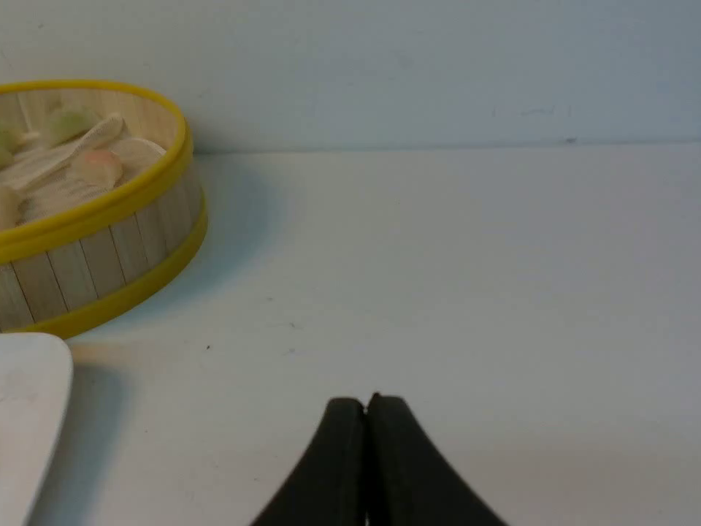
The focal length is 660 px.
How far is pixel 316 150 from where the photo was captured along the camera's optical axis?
58.4cm

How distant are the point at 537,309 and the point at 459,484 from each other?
1.041ft

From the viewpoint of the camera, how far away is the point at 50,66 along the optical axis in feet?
1.79

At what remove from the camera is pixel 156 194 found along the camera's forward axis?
1.307ft

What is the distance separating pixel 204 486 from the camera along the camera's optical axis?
11.44 inches

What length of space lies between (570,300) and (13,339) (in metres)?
0.31

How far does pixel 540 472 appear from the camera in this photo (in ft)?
0.95

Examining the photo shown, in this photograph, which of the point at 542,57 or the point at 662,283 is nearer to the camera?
the point at 662,283

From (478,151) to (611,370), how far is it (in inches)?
10.88

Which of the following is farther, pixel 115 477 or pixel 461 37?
pixel 461 37

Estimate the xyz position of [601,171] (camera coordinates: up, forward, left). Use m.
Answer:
(0.073, 0.531, -0.199)

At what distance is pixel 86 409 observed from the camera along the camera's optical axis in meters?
0.33

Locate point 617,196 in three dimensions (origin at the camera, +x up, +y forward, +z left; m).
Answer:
(0.049, 0.495, -0.198)

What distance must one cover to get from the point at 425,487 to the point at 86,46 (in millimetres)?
542

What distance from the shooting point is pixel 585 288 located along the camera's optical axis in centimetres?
40.1

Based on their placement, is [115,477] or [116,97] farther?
[116,97]

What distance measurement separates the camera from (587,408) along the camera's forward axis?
0.32m

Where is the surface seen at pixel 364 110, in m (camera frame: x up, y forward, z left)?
(0.128, 0.561, -0.012)

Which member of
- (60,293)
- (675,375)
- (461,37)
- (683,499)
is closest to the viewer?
(683,499)

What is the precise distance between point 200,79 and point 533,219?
29.1cm

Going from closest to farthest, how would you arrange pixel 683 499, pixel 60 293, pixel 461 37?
pixel 683 499 → pixel 60 293 → pixel 461 37

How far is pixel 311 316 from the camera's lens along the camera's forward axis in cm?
38.9

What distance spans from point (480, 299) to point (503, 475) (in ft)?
0.42
